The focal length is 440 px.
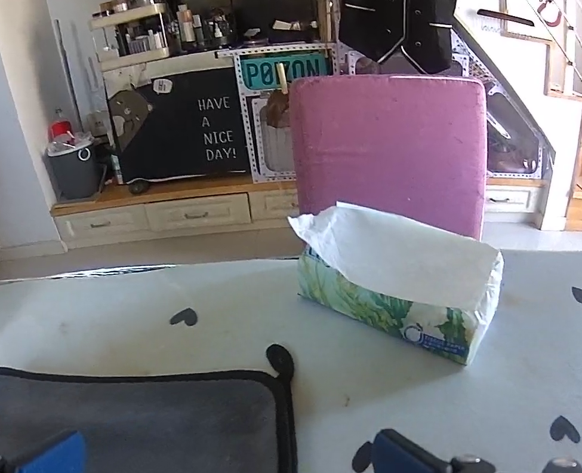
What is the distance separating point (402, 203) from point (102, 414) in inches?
58.12

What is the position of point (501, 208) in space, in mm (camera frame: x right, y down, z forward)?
(1021, -175, 1995)

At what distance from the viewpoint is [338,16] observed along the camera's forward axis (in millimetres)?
1551

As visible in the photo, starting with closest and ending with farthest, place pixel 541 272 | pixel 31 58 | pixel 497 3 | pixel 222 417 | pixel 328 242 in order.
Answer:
1. pixel 222 417
2. pixel 328 242
3. pixel 541 272
4. pixel 497 3
5. pixel 31 58

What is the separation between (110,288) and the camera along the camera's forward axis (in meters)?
0.46

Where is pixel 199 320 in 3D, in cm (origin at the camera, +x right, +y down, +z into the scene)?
(-8.5, 7.8, 40.3)

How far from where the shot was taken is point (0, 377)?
319mm

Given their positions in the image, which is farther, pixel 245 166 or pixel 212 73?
pixel 245 166

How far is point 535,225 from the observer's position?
2018 mm

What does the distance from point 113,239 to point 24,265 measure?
512 mm

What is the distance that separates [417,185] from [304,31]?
86.4 cm

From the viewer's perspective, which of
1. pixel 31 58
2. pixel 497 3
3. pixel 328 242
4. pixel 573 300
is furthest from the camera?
pixel 31 58

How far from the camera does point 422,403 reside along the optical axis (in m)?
0.30

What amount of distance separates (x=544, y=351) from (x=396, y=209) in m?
1.33

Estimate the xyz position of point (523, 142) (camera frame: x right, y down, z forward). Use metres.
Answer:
(1.055, -0.466, 1.793)

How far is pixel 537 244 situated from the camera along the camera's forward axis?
1867 millimetres

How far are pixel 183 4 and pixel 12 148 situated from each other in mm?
1025

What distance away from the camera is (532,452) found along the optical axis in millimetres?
254

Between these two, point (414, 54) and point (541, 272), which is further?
point (414, 54)

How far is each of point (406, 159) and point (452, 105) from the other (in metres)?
0.28

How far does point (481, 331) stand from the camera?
1.064ft

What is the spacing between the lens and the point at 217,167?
194.0cm

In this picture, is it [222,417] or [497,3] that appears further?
[497,3]
